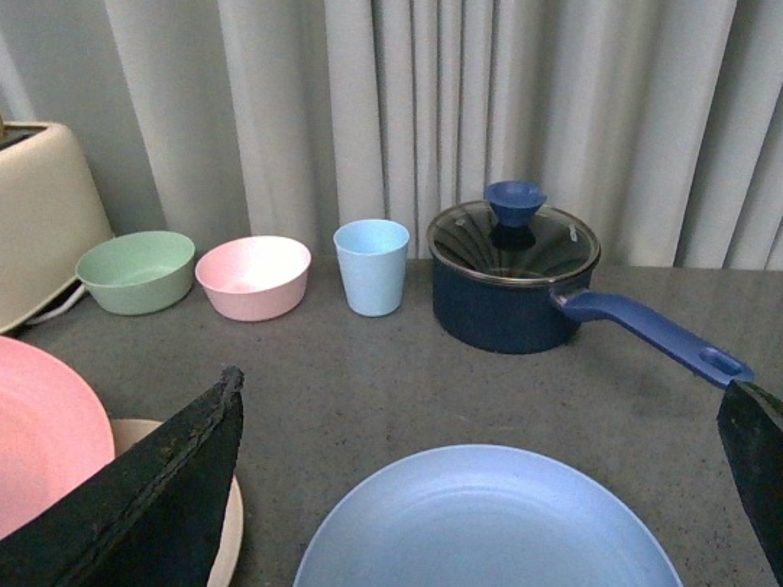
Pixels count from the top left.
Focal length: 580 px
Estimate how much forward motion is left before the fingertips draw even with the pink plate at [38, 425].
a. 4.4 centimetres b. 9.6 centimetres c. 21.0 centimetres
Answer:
c. 21.0 centimetres
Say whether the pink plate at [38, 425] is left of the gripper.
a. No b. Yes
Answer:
b. Yes
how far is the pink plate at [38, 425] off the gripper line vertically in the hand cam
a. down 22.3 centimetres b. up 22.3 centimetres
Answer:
a. down 22.3 centimetres
